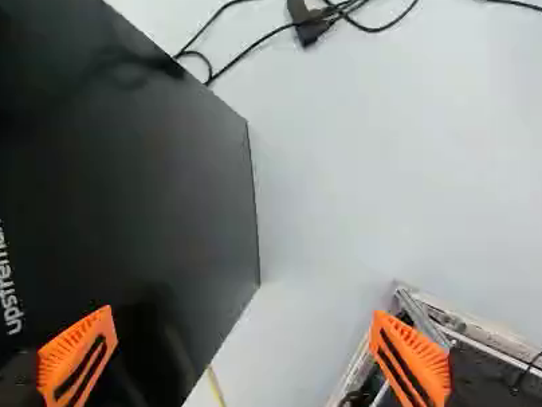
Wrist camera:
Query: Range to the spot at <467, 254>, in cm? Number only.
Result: 83.2
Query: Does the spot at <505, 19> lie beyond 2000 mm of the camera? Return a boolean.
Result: False
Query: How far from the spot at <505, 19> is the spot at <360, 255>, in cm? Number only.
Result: 61.9
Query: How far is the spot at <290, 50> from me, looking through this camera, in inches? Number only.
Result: 34.9
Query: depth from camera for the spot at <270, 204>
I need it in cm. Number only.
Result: 90.0
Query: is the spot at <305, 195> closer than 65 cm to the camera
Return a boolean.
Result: False
